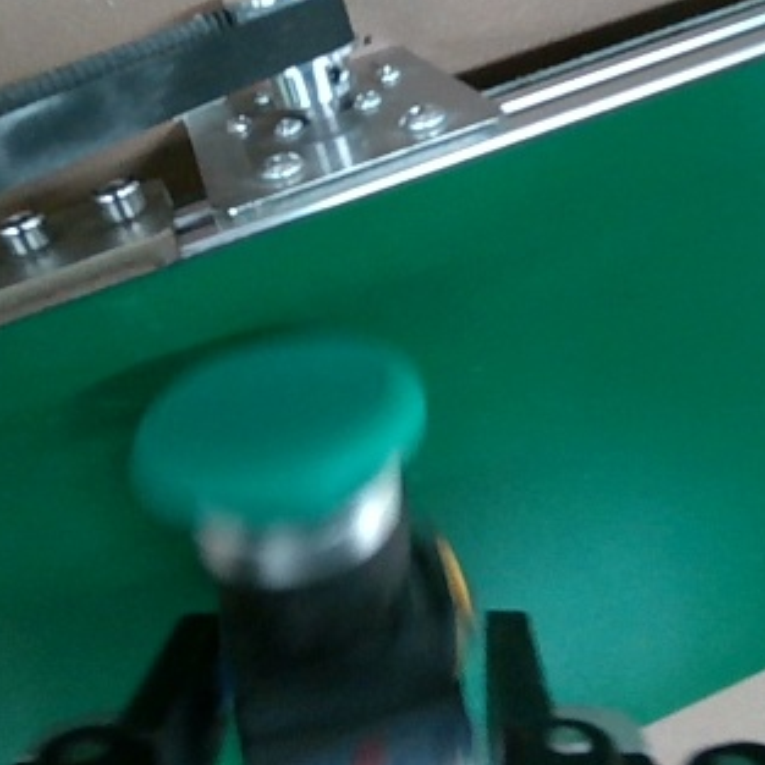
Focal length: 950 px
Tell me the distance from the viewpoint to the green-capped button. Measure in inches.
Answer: ~5.6 inches
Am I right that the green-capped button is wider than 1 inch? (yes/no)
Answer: Yes
